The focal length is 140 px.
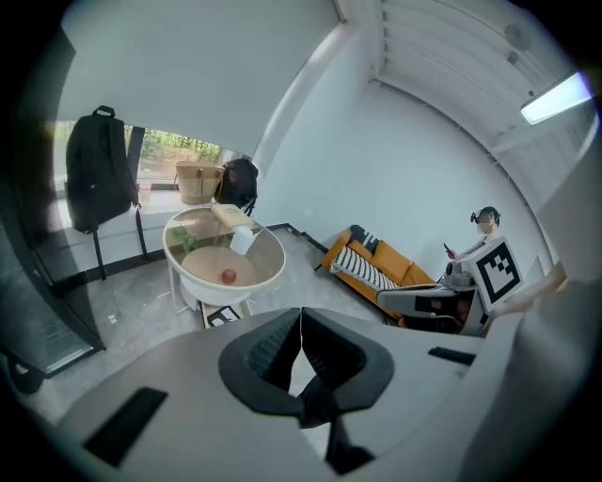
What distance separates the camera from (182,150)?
827mm

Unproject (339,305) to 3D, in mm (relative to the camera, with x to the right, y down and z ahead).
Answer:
(432, 758, 1475)

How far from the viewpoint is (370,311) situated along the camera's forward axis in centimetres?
165.3

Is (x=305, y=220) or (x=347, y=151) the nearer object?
(x=347, y=151)

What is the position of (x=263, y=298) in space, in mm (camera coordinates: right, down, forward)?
(-292, 489, 1068)

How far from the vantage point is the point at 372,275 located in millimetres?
1577

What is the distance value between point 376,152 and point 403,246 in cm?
148.0

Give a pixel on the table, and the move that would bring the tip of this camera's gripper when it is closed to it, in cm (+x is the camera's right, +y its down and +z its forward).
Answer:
(202, 283), offset (-34.9, 10.7, 31.7)

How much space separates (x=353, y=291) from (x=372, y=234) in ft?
2.99

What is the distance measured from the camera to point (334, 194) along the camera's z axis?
2175mm

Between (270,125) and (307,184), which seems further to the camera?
(307,184)

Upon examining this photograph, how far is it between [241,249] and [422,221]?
2.38m

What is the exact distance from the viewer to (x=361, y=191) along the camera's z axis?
2.01m

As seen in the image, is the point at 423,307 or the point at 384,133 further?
the point at 384,133

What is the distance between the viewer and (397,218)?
187.9 cm

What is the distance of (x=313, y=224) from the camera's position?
2439 mm

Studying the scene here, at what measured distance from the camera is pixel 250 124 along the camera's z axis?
998mm

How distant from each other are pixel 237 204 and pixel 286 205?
1.03 m

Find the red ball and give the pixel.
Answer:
[228, 276]
